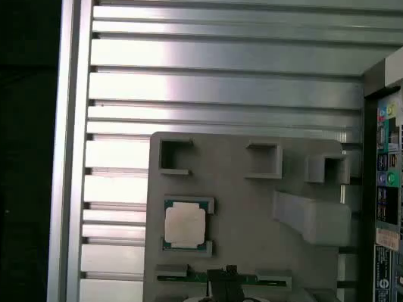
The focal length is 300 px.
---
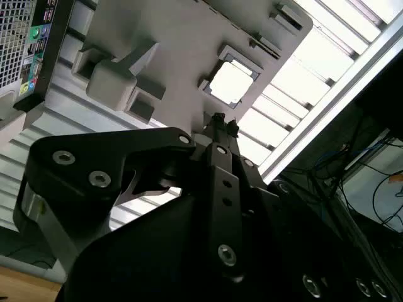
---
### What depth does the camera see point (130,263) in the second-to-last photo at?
33.9 cm

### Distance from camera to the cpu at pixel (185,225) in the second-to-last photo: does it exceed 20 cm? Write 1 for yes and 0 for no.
1

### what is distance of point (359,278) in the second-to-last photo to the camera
33.1 cm

